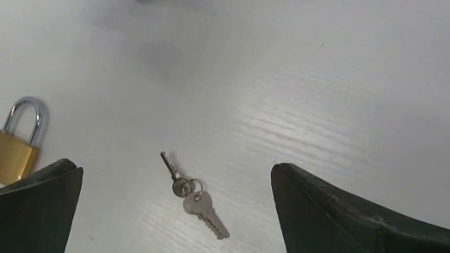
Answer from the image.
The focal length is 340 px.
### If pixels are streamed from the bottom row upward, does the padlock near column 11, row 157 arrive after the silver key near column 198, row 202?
Yes

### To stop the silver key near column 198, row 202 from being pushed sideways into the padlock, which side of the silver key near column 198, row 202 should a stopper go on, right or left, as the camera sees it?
Left

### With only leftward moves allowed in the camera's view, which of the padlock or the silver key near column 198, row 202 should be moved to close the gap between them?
The silver key

